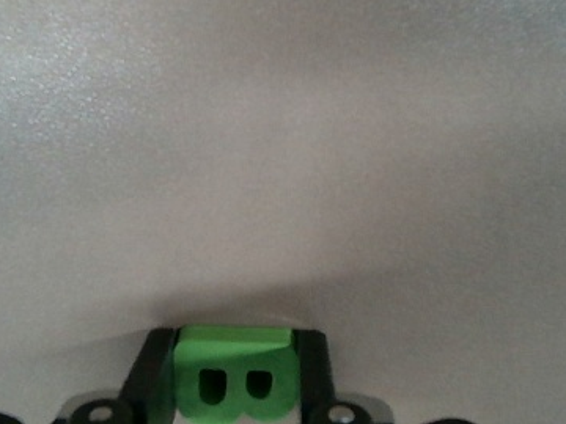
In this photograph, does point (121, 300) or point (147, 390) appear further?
point (121, 300)

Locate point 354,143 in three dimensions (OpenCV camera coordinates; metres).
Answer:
(0.017, -0.016, 0.145)

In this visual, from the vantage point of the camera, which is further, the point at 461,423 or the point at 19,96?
the point at 19,96

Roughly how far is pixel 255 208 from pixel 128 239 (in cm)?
3.3

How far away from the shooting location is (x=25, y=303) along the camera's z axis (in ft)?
0.513

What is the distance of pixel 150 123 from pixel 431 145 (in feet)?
0.221

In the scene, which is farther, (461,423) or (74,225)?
(74,225)

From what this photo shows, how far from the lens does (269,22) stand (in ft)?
0.450

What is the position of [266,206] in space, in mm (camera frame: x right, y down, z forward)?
(-4, -2, 149)

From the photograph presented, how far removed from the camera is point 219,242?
15.2 centimetres

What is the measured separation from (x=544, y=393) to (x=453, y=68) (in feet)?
0.289

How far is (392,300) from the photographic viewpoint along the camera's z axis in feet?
0.512

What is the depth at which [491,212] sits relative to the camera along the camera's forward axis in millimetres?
150

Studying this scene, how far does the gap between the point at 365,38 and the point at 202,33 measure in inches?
1.49

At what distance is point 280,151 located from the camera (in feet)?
0.477

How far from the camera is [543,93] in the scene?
0.142m

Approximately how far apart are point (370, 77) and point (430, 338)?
2.68 inches

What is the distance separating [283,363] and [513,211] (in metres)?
0.067

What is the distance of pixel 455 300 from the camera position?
156 mm

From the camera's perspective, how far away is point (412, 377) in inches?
6.37

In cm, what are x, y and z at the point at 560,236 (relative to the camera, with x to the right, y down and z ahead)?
(6.8, 0.6, 15.1)
